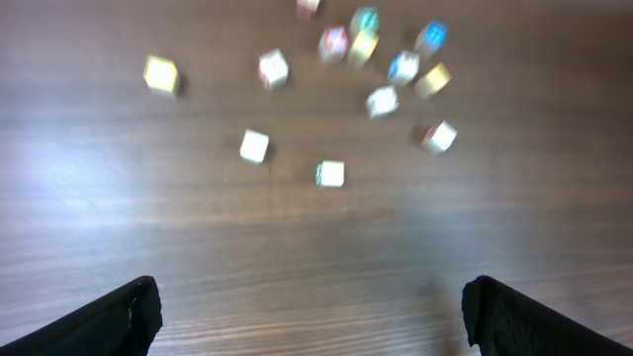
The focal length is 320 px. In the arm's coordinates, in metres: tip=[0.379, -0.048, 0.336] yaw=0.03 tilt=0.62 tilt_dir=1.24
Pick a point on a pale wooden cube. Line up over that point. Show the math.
Pale wooden cube: pixel (161, 75)
Where the gripper would land: (251, 232)
Error right in the image: about -0.117 m
Error up in the image: about 0.192 m
Image right, in the arm's axes = (cos(yaw), sin(yaw)) = (cos(0.03), sin(0.03)) = (1.000, 0.030)
Image up, in the arm's axes = (-sin(yaw), cos(yaw)) = (-0.030, 1.000)
Move = error right * image right + error up * image up = -0.117 * (1.000, 0.030) + 0.192 * (-0.030, 1.000) = (-0.123, 0.188) m
Goal = tip + move = (0.379, -0.048) + (-0.123, 0.188) = (0.256, 0.140) m
Distance to move = sqrt((-0.123)^2 + 0.188^2) = 0.225 m
Already lined up (within 0.02 m)? 0.225 >= 0.02, so no
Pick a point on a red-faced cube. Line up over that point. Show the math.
Red-faced cube: pixel (334, 43)
Where the gripper would land: (251, 232)
Error right in the image: about 0.105 m
Error up in the image: about 0.267 m
Image right, in the arm's axes = (cos(yaw), sin(yaw)) = (cos(0.03), sin(0.03)) = (1.000, 0.030)
Image up, in the arm's axes = (-sin(yaw), cos(yaw)) = (-0.030, 1.000)
Move = error right * image right + error up * image up = 0.105 * (1.000, 0.030) + 0.267 * (-0.030, 1.000) = (0.097, 0.270) m
Goal = tip + move = (0.379, -0.048) + (0.097, 0.270) = (0.476, 0.222) m
Distance to move = sqrt(0.097^2 + 0.270^2) = 0.287 m
Already lined up (within 0.02 m)? 0.287 >= 0.02, so no
